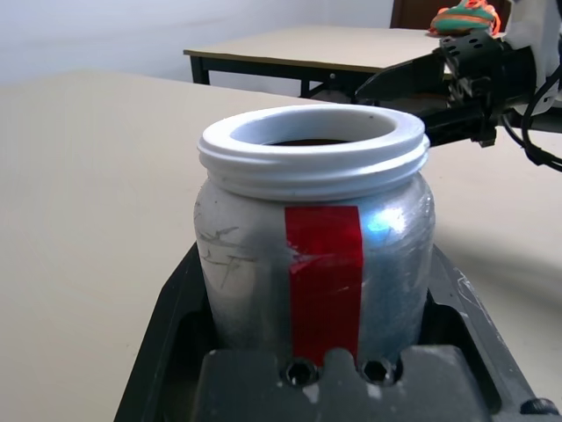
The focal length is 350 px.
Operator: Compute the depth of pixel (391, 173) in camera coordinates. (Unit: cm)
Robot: Roughly 6.6 cm from the viewpoint.
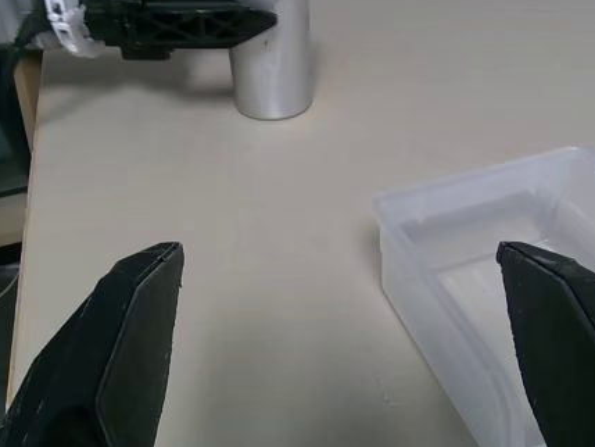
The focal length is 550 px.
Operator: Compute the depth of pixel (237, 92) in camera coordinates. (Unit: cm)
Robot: Roughly 36.4 cm from the viewpoint.
